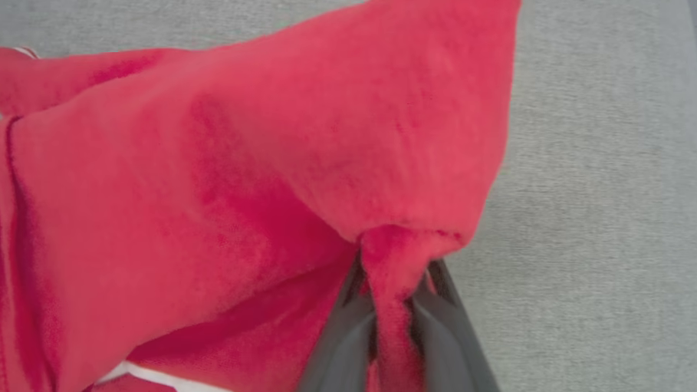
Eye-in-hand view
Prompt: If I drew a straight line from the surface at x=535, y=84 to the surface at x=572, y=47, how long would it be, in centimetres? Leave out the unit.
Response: 4.0

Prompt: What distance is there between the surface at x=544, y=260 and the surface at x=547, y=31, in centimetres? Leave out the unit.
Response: 14.5

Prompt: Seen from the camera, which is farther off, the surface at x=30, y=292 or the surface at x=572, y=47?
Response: surface at x=572, y=47

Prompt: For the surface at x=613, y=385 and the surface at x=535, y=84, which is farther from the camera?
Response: surface at x=535, y=84

